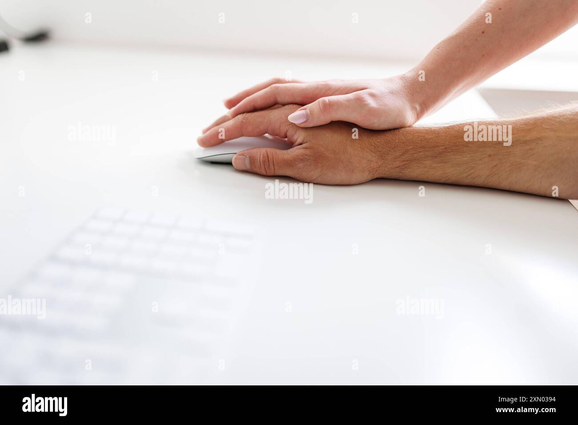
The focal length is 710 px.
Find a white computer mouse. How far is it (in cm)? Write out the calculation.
Position in the image: (237, 147)
Edges: (195, 156), (285, 140)
Span in the image = √((285 − 195)² + (156 − 140)²) = 91 px
Real span ≈ 8.0 cm
Depth = focal length × real span ÷ span in the image = 710 × 8.0 ÷ 91 = 62.4 cm
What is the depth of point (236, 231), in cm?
52.7
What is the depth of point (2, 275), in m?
0.477
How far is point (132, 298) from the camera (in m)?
0.461
